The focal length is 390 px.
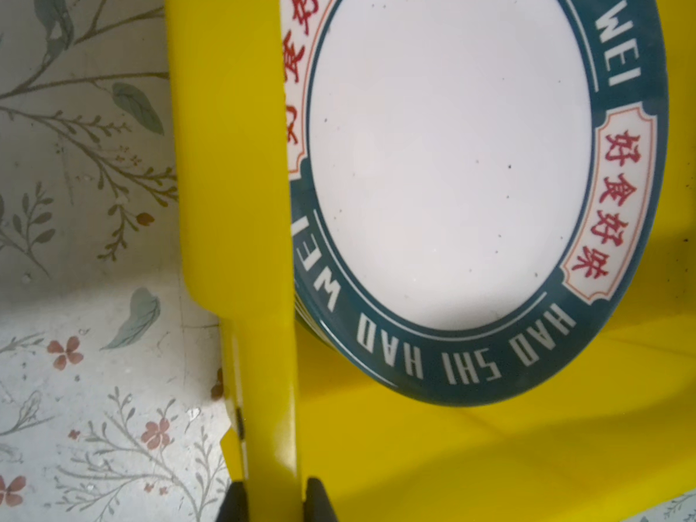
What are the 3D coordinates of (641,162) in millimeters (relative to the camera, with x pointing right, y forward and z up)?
(130, 211, 41)

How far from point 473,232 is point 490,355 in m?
0.049

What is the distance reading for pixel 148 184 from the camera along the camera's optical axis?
0.482ft

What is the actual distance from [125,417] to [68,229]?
7.5 centimetres

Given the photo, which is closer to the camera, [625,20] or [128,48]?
[128,48]

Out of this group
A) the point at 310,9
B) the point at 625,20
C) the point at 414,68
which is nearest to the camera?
the point at 310,9

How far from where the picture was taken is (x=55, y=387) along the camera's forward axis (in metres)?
0.133

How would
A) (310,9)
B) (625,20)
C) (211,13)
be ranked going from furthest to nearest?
(625,20), (310,9), (211,13)

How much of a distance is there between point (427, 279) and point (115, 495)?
0.508 ft

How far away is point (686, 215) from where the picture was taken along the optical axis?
1.034 ft

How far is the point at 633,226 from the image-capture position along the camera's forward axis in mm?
209

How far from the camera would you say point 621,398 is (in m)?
0.190

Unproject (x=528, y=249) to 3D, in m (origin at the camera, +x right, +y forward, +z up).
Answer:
(0.078, 0.196, 0.004)

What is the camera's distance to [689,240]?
317 mm

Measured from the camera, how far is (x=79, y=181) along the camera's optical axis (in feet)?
0.440

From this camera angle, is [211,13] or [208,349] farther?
[208,349]

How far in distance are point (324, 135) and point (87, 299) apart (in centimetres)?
10.8

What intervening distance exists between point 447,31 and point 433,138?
3.8cm

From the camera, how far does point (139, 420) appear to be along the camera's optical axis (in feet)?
0.492

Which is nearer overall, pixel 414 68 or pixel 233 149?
pixel 233 149

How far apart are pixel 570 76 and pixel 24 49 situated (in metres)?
0.224

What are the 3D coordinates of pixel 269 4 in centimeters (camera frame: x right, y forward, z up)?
(-1.4, 6.8, 4.1)

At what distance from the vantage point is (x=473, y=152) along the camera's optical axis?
17.8 centimetres
